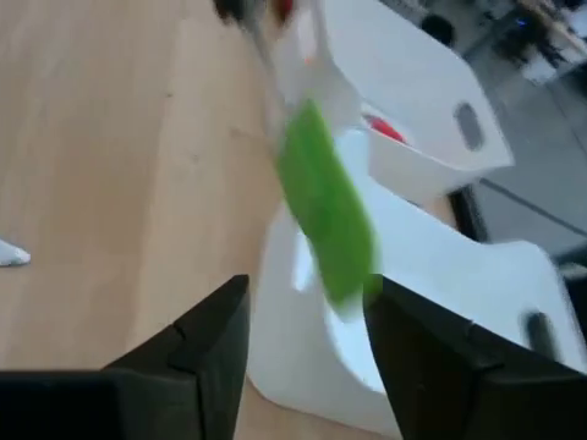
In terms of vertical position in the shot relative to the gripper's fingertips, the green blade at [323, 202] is further up.
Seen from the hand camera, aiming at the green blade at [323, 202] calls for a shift up.
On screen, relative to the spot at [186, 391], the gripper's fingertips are higher.
